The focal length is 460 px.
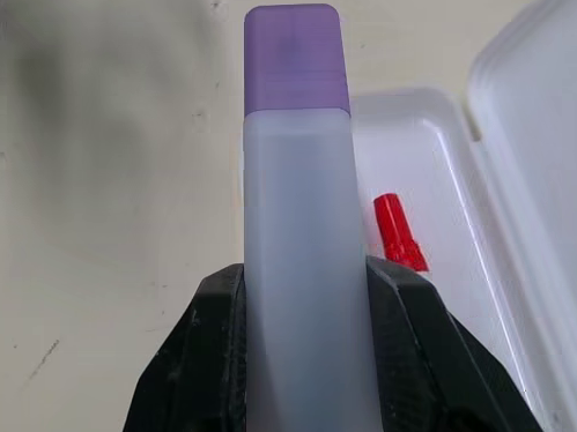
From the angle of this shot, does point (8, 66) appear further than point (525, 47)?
Yes

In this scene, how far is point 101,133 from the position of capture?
0.673ft

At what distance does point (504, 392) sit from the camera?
0.202 ft

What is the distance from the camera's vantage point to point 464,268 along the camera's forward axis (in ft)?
0.568

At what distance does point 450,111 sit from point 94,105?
164 millimetres

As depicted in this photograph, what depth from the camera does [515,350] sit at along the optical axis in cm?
16.0

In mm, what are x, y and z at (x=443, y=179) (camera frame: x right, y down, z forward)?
(63, -15, 190)

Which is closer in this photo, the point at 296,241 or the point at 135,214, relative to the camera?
the point at 296,241

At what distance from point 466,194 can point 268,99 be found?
0.115m

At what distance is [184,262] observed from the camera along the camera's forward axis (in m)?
0.177

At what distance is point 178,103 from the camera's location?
21.3 cm

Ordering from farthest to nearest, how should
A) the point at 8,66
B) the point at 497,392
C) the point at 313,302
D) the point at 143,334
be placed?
1. the point at 8,66
2. the point at 143,334
3. the point at 313,302
4. the point at 497,392

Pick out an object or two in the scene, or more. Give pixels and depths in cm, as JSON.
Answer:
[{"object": "pale purple-capped marker", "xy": [300, 238], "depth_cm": 9.0}, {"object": "red-capped marker", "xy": [399, 233], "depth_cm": 17.2}]

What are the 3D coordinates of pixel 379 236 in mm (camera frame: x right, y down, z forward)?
(35, 8, 176)

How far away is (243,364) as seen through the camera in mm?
77

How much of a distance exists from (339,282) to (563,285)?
0.328 ft

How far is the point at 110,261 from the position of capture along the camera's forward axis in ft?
0.581

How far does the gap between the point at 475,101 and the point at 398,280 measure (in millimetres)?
134
